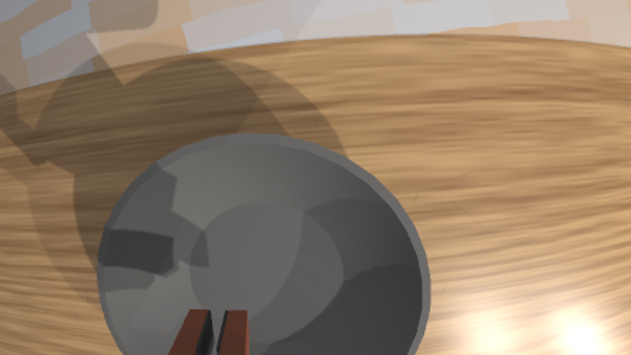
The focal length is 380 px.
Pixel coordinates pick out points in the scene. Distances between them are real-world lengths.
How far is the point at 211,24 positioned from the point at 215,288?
0.352 ft

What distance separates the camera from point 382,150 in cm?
14.5

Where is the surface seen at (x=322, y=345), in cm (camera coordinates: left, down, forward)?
(-0.4, 7.1, 15.0)

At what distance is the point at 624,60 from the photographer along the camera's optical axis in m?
0.139

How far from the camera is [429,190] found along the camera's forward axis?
0.485 ft

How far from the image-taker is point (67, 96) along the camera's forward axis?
14.0 centimetres

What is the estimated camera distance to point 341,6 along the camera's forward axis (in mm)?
136

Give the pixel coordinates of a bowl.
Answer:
(274, 261)

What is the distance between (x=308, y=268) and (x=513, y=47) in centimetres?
12.5

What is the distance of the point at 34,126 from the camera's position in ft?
0.465

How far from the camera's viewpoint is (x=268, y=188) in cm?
13.9

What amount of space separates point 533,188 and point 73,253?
0.211 metres

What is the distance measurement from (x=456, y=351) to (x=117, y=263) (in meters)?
0.154

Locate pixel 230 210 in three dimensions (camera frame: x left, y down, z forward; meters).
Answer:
(0.033, 0.013, 0.144)

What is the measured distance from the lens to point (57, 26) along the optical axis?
135 mm
